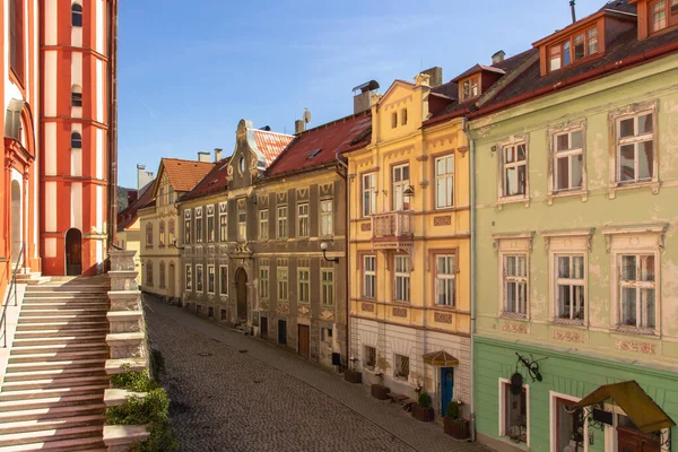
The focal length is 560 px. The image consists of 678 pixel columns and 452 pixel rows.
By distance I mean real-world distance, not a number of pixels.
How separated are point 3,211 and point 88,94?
6749 mm

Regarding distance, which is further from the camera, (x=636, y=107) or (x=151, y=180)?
(x=151, y=180)

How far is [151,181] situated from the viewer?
57.8 m

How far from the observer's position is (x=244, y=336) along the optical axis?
31.4 metres

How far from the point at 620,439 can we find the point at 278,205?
64.6ft

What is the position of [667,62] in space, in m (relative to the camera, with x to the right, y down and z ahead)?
(6.91, -3.44, 11.77)

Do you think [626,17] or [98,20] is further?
[98,20]

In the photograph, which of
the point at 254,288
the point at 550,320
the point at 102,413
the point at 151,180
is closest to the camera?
the point at 102,413

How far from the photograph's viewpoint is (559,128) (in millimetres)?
14422

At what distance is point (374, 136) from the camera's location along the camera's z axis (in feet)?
70.7

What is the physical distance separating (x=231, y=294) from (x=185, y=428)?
55.4 ft

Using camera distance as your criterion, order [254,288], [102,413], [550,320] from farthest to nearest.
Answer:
[254,288] → [550,320] → [102,413]

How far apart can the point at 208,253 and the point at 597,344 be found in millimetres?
27959

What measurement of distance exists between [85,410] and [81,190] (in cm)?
985

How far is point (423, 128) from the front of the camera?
62.1 ft

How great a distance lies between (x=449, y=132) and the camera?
711 inches

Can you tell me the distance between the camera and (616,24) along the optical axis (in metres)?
14.6

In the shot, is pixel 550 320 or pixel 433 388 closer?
pixel 550 320

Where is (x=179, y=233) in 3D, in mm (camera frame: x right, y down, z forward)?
(-11899, 547, 41594)

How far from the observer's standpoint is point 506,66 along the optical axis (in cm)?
2012

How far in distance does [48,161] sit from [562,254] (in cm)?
1655

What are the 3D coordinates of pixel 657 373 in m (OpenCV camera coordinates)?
(6.80, 3.15, 11.95)

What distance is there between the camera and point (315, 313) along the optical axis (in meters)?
25.8
